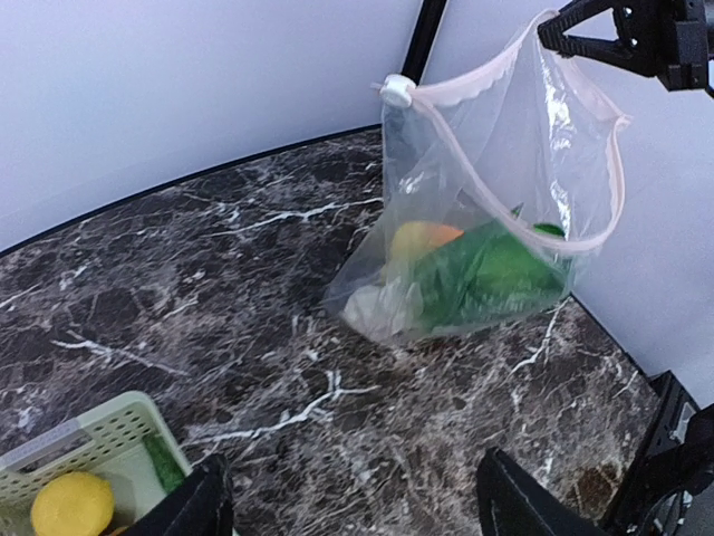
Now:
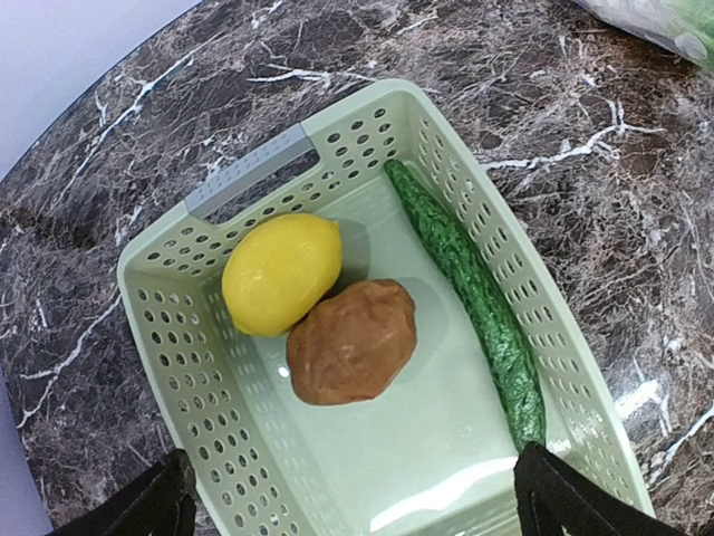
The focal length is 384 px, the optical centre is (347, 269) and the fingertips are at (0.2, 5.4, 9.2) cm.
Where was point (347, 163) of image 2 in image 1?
[113, 439]
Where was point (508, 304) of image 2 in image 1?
out of view
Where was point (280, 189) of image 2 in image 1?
[68, 454]
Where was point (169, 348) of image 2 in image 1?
out of view
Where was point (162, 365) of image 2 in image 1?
out of view
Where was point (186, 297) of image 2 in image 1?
[7, 519]
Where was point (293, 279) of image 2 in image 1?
[78, 522]
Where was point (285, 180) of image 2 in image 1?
[70, 449]
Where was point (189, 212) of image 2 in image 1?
[5, 467]
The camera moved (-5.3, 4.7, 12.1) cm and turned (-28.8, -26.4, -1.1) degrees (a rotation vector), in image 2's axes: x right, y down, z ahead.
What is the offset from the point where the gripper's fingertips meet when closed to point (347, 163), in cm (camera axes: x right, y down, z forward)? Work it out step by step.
Match in image 1: (113, 439)
Lens distortion: too large to triangulate
Estimated depth ≈ 23.5 cm
Right of the camera = (x − centre x) × depth ÷ focal length = (347 − 347) × 23.5 ÷ 384 = 0.0 cm
Down from the camera = (y − centre y) × depth ÷ focal length = (163 − 269) × 23.5 ÷ 384 = -6.5 cm
Offset = (right, down, depth) − fingertips = (0.0, -6.5, 23.5) − (0.2, 5.4, 9.2) = (-0.2, -11.9, 14.3) cm
Between the fingers? no
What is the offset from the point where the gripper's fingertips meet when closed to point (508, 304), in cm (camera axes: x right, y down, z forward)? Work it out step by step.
Match in image 1: out of view, so can't triangulate
Estimated depth ≈ 21.7 cm
Right of the camera ≈ 9.7 cm
Down from the camera ≈ 2.1 cm
Offset = (right, down, depth) − fingertips = (9.7, 2.1, 21.7) − (0.2, 5.4, 9.2) = (9.5, -3.3, 12.5) cm
Between the fingers? no
